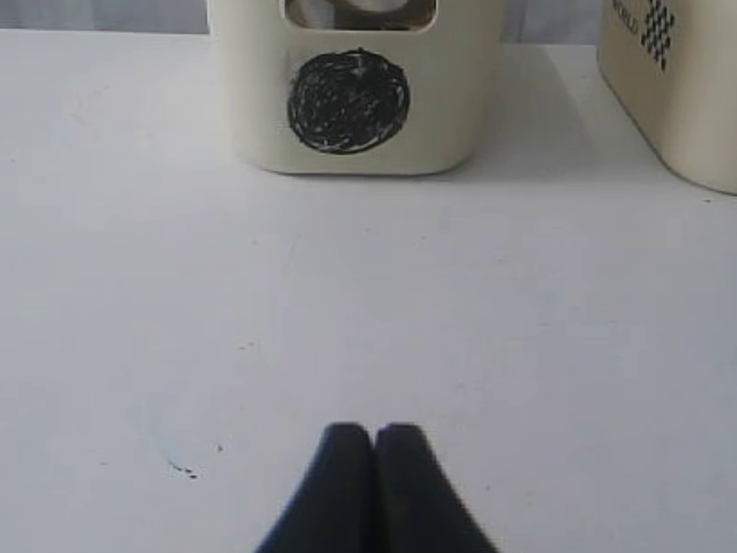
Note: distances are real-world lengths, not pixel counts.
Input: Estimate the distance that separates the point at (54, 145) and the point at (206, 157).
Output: 9.3cm
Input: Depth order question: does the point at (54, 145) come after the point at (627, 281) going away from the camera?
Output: Yes
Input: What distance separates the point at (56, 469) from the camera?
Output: 33.0cm
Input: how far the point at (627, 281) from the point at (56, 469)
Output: 27.9cm
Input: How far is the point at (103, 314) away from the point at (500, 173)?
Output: 24.7cm
